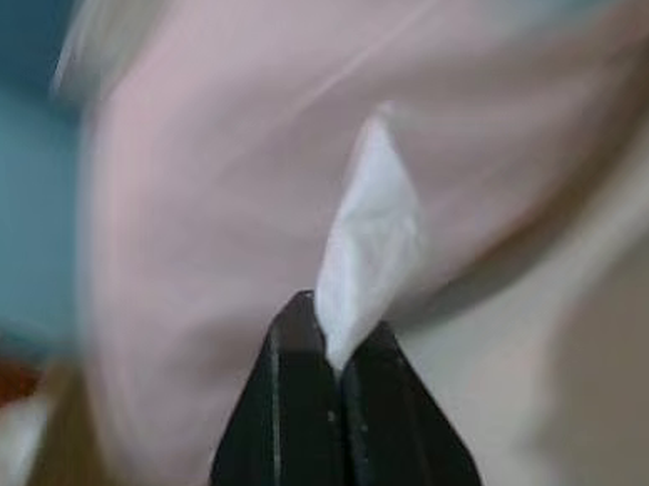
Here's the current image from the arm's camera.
<question>So which is further, the point at (398, 433) or the point at (315, 102)?</question>
<answer>The point at (315, 102)</answer>
<question>So which is further, the point at (340, 398) or the point at (325, 27)?</question>
<answer>The point at (325, 27)</answer>
<question>So which is further, the point at (365, 483) or the point at (352, 22)?</question>
<answer>The point at (352, 22)</answer>
<question>Give me the range from the camera to the point at (327, 423).</question>
<answer>7.6 centimetres</answer>
<question>Estimate how far the point at (340, 398) lies from the point at (398, 433) in the physical scene.</question>
<answer>1.0 centimetres</answer>
<question>Between the point at (315, 102) and the point at (352, 22), what's the distance?</question>
<answer>2.1 centimetres</answer>
<question>In the actual world, the point at (327, 423) is how far from the point at (325, 27)?</question>
<answer>10.7 centimetres</answer>
